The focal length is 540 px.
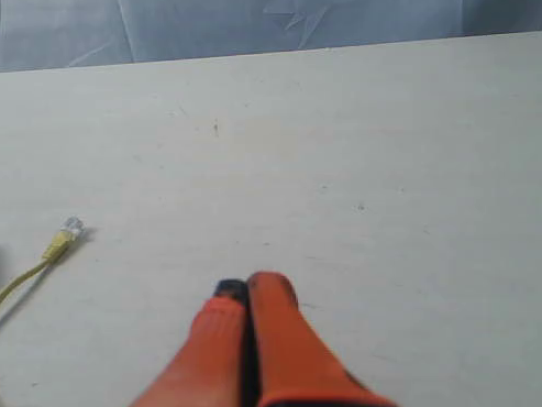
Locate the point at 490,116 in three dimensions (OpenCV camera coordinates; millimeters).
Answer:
(201, -81, 507)

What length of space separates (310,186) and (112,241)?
0.530ft

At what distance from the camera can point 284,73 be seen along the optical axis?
0.620 m

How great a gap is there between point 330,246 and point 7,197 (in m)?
0.283

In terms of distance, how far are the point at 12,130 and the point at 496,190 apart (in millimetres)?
468

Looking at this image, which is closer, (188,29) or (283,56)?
(283,56)

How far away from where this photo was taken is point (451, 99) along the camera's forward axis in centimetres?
53.7

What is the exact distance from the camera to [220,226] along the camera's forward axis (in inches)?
16.14

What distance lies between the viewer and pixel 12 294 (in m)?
0.368

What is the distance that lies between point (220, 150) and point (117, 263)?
6.23 inches

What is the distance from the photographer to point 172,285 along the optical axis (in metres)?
0.364

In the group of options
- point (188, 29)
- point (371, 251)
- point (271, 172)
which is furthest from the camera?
point (188, 29)

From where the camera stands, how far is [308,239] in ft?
1.282

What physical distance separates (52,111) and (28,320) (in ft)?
1.014

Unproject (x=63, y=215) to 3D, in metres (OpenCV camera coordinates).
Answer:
(-0.169, 0.009, 0.436)

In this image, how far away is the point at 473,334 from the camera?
12.55 inches

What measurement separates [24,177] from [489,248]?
0.390 metres

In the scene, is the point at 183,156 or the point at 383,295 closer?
the point at 383,295

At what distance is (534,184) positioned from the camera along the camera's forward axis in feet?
1.383

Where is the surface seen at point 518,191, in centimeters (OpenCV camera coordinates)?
(18.3, -0.9, 41.6)

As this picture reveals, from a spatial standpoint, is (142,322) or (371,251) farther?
(371,251)

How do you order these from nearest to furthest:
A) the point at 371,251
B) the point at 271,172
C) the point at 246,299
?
the point at 246,299
the point at 371,251
the point at 271,172

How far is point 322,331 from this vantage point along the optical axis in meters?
0.327
